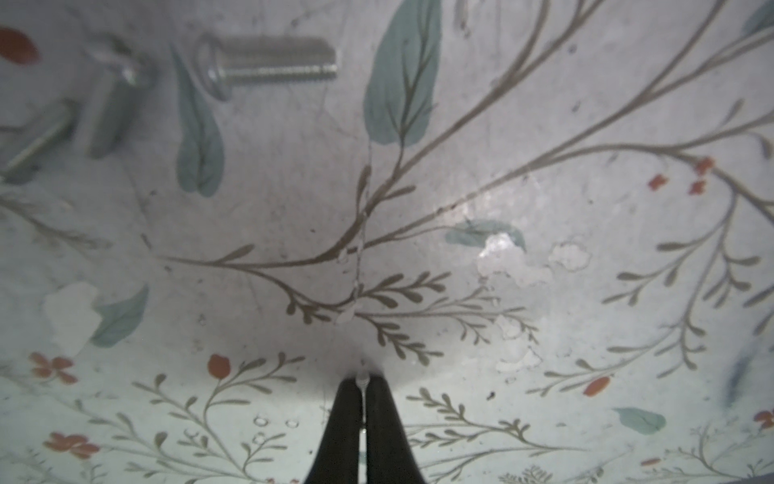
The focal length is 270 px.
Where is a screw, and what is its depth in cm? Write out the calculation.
Pixel: (238, 61)
Edges: (194, 66), (337, 71)
Span in pixels = √((337 - 194)² + (71 - 66)²) = 143 px
Physical span ≈ 2.7 cm
Distance from the camera = focal length · physical span / span in pixels = 270 · 2.7 / 143 = 5.1 cm
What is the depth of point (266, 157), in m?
0.059
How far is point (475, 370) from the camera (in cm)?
9.0
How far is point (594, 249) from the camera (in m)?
0.070
